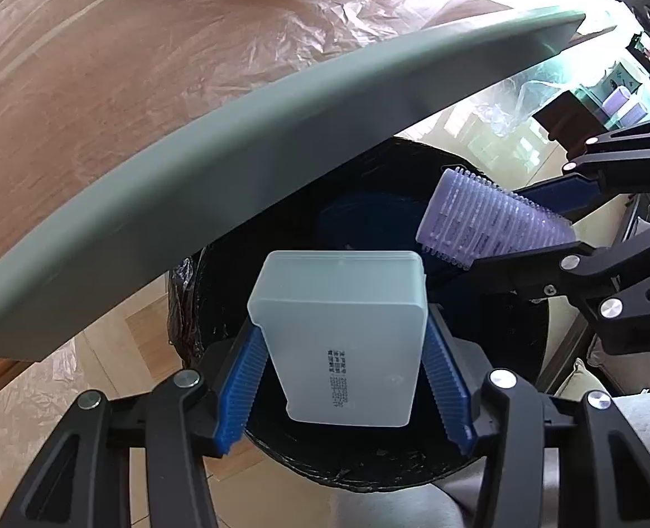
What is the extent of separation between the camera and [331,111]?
2.89 inches

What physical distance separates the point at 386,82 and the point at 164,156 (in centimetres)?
5.5

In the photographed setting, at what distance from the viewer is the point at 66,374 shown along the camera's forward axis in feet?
0.980

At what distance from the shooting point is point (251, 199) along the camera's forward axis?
0.085m

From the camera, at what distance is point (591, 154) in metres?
0.124

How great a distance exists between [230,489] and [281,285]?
0.692 metres

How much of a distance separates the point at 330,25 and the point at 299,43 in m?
0.016

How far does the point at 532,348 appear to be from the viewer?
19.5 cm

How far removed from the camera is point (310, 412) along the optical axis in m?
0.126

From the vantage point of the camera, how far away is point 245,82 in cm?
9.0

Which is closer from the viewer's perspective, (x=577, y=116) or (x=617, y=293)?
(x=617, y=293)

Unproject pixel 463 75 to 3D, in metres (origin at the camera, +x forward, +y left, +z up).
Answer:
(0.096, -0.047, 0.063)

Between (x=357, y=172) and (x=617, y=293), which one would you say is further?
(x=357, y=172)

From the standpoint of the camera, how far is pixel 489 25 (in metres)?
0.085

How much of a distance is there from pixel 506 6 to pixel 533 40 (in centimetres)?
4.1

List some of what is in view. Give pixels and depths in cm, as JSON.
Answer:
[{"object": "black bag", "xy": [346, 459], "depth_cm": 17.7}, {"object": "frosted white plastic box", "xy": [346, 336], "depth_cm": 9.7}]

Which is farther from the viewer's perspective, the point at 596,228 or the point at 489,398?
the point at 596,228

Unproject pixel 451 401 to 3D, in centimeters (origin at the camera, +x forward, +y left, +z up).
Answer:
(7.6, -3.1, -3.4)
